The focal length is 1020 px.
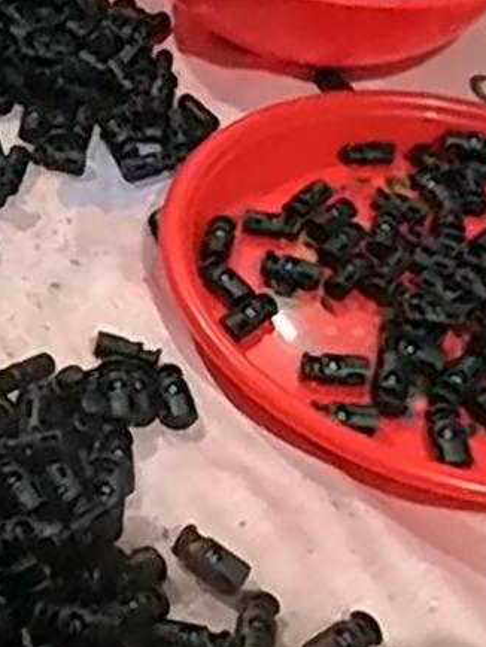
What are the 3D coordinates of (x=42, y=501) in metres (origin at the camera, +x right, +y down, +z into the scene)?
(-0.069, 0.062, 0.347)

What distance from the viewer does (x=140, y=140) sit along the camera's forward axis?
521 millimetres

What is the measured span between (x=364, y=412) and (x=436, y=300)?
0.071 metres

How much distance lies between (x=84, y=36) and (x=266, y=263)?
7.25 inches

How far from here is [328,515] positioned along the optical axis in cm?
38.0

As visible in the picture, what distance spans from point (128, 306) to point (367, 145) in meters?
0.179

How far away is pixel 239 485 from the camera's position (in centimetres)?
38.6

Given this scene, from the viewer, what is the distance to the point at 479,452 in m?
0.412

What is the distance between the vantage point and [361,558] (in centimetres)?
37.1

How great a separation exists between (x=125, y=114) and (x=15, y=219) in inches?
3.69

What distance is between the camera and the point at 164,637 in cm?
33.2

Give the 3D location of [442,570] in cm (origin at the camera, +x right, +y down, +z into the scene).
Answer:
(6.9, 8.7, 37.1)

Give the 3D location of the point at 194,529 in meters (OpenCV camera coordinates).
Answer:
(-0.018, 0.073, 0.362)

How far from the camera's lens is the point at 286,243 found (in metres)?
0.481

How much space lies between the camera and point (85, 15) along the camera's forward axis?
22.32 inches

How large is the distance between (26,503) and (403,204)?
254 mm

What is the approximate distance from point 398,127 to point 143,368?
0.720ft

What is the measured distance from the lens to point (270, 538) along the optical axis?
1.225 feet
